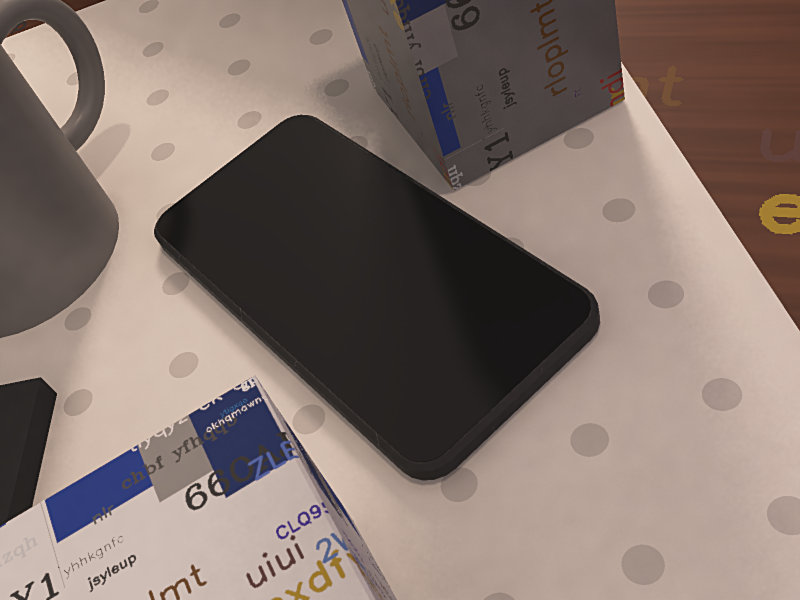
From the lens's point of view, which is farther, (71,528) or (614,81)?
(614,81)

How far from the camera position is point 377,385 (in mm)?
274

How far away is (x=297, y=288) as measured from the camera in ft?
1.000

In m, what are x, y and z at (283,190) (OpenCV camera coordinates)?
(-0.041, -0.038, 0.335)

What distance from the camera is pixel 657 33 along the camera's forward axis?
34.8cm

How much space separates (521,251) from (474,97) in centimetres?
5.2

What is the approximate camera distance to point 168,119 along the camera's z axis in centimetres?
39.3

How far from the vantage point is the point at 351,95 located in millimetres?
371

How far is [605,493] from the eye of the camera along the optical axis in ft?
0.803

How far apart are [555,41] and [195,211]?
137 mm

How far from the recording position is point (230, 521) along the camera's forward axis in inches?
7.18

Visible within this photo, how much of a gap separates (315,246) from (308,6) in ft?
0.496

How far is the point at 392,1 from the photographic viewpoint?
0.886 ft

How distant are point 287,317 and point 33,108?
110 millimetres

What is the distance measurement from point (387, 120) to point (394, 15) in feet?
0.269

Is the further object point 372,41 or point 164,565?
point 372,41

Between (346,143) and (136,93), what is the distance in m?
0.120

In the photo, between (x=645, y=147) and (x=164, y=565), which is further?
(x=645, y=147)

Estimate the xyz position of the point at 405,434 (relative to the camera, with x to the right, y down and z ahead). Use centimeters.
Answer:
(0.1, 3.7, 26.1)

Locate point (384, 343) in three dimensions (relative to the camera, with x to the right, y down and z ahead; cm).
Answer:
(-0.5, 1.3, 28.2)

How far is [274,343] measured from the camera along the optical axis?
0.964 feet
